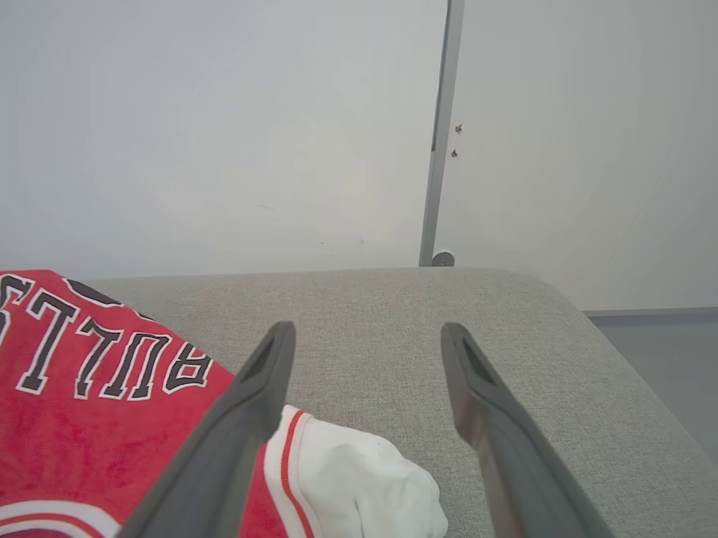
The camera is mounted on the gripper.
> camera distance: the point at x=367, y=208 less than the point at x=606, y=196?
yes
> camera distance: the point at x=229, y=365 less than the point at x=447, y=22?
yes
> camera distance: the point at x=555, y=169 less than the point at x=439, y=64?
no
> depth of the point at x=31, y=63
420 millimetres
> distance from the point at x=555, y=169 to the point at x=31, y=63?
750 millimetres
